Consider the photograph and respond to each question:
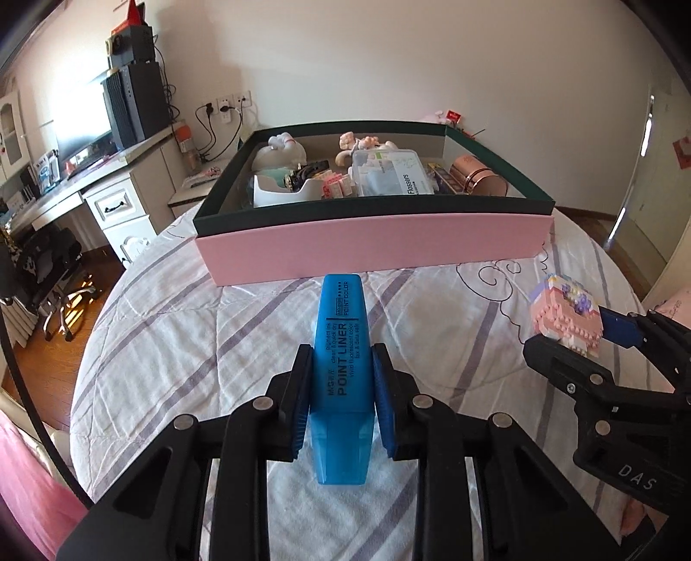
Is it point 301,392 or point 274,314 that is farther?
point 274,314

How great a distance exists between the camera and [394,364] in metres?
0.14

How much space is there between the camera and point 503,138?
122.7 centimetres

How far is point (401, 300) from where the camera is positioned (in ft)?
0.57

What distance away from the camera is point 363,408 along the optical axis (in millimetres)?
93

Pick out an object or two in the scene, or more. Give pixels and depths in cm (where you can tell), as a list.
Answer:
- pastel brick-built doughnut model [566, 315]: 9.9 cm
- blue highlighter [341, 311]: 12.6 cm
- white tape dispenser [281, 190]: 19.1 cm
- striped quilt [194, 345]: 15.0 cm
- copper cup [480, 175]: 22.0 cm
- computer [130, 104]

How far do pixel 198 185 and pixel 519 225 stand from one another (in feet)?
3.90

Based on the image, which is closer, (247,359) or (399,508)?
(399,508)

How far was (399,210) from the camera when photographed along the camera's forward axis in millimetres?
161

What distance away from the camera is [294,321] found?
164mm

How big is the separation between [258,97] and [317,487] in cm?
139.7

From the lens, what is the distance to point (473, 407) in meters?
0.12

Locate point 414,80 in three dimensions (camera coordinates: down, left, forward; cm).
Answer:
(-101.9, -37.8, 100.4)

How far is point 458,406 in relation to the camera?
0.12 metres

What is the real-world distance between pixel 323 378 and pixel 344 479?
0.04 m

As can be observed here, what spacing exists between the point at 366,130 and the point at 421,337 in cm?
30.0

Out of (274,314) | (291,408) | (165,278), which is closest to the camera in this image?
(291,408)

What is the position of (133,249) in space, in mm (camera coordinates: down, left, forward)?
(-152, 898, 898)
